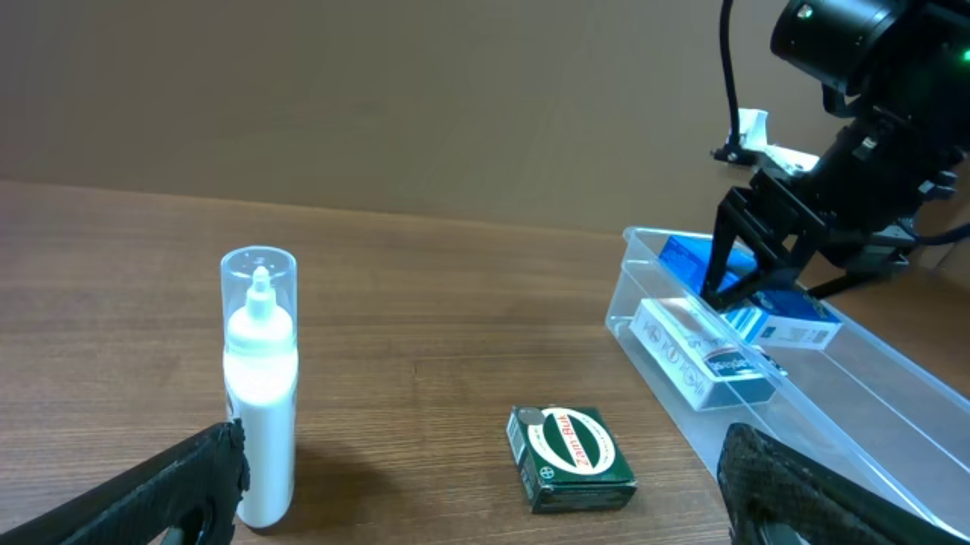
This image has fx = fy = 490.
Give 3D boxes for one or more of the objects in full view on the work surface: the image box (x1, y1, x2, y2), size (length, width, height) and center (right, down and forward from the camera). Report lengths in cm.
- dark green box: [506, 406, 637, 513]; [6.6, 5.8, 2.7]; [5.0, 11.9, 30.7] cm

